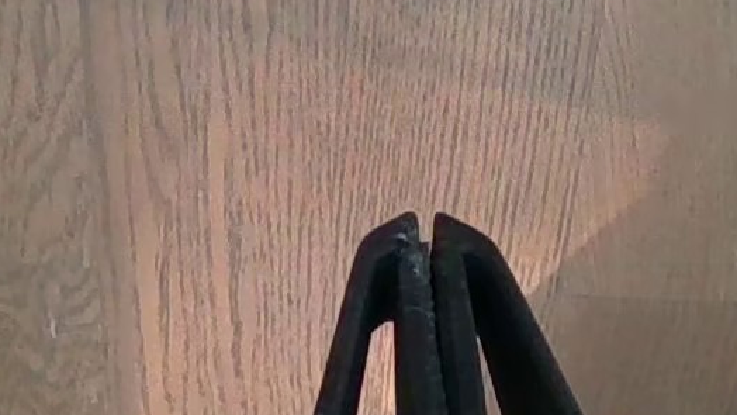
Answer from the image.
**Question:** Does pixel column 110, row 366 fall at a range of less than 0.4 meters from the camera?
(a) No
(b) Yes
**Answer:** a

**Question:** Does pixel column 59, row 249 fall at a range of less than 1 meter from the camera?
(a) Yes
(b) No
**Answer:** a

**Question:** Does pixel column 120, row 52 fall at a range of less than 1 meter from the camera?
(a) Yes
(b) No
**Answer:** a

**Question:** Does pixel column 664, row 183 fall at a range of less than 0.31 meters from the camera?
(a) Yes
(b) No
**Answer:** b

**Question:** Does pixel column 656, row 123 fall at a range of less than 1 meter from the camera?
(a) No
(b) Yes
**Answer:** b

